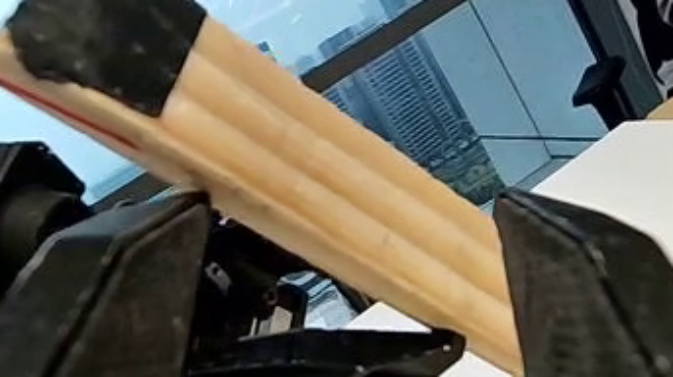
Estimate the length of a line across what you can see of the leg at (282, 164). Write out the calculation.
Actual size ≈ 2.9 cm
Opposite edges: (248, 224), (321, 99)
Size in the image = sqrt((321 - 248)^2 + (224 - 99)^2) = 145 px
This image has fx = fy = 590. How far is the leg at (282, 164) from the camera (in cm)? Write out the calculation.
Distance = focal length * actual size / size in the image = 590 * 2.9 / 145 = 11.8 cm
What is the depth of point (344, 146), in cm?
12.3
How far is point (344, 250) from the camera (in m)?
0.123
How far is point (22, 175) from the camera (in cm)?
16.3
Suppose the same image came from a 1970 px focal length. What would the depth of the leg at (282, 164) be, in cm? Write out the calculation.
Distance = focal length * actual size / size in the image = 1970 * 2.9 / 145 = 39.4 cm
